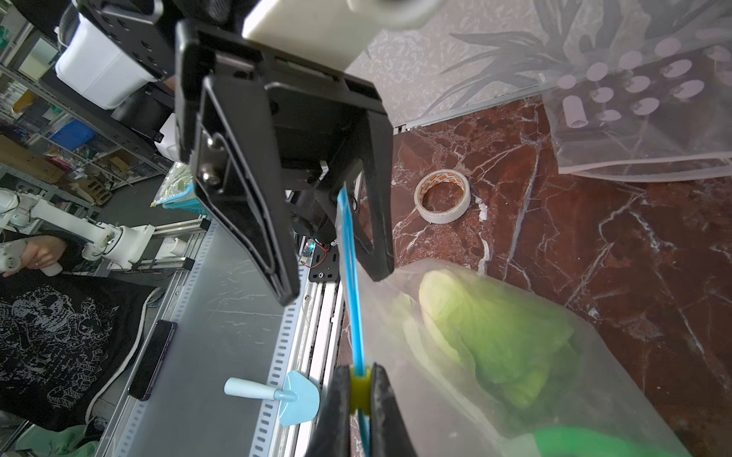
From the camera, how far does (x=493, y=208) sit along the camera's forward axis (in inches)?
16.48

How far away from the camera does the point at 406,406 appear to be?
31.7 centimetres

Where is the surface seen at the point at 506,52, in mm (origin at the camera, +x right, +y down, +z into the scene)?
(291, -324, 500)

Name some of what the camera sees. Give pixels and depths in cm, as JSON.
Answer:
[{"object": "blue zip strip", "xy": [350, 257], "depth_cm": 12.4}]

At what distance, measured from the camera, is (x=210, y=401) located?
0.502 metres

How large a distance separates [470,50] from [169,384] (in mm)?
919

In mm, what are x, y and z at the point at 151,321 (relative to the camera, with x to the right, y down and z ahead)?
(-643, 265, 800)

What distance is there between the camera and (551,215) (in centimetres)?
37.5

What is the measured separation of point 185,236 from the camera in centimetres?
82.1

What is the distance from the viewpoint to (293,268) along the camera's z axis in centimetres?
9.7

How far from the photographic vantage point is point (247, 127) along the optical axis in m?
0.095

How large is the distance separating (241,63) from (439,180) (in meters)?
0.425

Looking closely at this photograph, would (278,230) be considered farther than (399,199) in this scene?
No

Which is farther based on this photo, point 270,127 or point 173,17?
point 173,17

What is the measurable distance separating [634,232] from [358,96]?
0.402 metres

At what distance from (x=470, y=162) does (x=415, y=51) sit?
24.8cm

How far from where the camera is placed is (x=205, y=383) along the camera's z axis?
1.728 feet

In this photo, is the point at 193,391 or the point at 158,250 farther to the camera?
the point at 158,250
